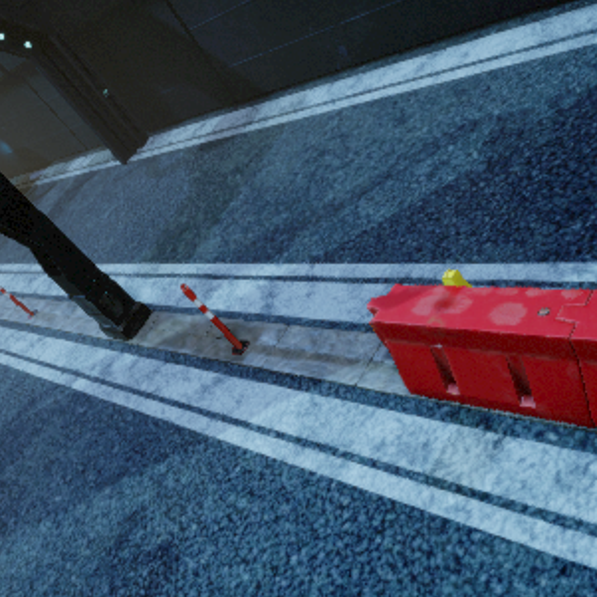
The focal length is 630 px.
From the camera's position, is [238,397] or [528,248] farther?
[238,397]

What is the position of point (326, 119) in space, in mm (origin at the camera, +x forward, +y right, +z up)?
(9405, 343, 2341)

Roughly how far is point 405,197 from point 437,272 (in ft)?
4.51

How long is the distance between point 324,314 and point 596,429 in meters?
2.99

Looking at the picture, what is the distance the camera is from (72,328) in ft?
31.8

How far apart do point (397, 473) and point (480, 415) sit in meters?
0.72

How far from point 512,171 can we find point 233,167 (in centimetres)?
502

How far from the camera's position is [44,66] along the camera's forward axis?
1260 centimetres

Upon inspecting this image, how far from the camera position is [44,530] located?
6.50 meters

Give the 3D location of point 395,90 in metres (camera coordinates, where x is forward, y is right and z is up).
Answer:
(8.78, 1.19, 2.52)

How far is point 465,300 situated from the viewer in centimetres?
423

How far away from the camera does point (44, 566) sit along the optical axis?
239 inches

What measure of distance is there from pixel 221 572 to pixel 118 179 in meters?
10.2

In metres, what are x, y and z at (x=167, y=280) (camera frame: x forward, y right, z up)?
(8.92, -1.84, 0.19)

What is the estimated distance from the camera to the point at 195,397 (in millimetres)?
6623

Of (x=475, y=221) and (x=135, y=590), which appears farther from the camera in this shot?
(x=475, y=221)

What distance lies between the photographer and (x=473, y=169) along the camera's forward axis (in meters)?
6.64

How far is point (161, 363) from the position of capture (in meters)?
7.55

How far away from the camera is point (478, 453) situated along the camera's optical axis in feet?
14.1

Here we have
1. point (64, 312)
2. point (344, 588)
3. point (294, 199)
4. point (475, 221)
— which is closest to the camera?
point (344, 588)

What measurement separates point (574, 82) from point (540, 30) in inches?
51.4

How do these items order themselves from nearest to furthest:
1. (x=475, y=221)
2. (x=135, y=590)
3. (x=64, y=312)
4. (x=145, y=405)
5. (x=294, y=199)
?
(x=135, y=590), (x=475, y=221), (x=145, y=405), (x=294, y=199), (x=64, y=312)

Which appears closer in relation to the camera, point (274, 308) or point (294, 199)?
point (274, 308)
